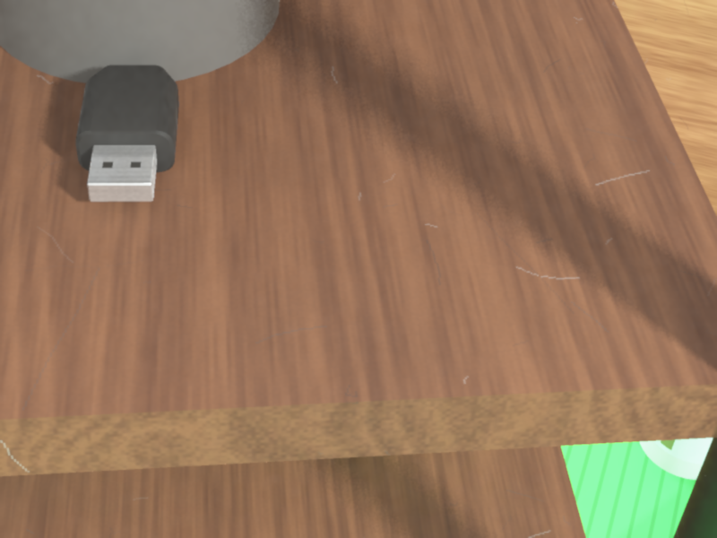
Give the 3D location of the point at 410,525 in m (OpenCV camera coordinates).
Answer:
(0.014, 0.072, 0.336)

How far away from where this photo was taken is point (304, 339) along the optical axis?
8.18 inches

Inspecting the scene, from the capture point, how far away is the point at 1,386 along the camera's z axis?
19.7 cm

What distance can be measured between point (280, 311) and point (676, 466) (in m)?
0.529

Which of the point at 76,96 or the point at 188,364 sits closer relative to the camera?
the point at 188,364

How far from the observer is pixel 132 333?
0.679 feet

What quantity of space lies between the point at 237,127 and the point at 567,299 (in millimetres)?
80

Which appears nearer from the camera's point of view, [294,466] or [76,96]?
[76,96]

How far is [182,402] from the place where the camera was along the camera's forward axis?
196mm

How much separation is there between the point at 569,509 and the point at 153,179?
6.84 inches

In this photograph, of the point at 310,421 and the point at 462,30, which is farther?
the point at 462,30

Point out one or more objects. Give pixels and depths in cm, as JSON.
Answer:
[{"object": "USB stick", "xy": [127, 131], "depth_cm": 23.1}]

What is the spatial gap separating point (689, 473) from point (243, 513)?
42.2cm

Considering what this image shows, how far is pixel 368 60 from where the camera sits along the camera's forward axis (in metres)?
0.270

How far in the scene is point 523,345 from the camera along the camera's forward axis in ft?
0.686

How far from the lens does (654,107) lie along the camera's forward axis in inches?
10.32

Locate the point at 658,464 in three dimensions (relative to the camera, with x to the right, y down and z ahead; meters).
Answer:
(0.176, 0.114, 0.699)

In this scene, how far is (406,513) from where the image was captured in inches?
13.33
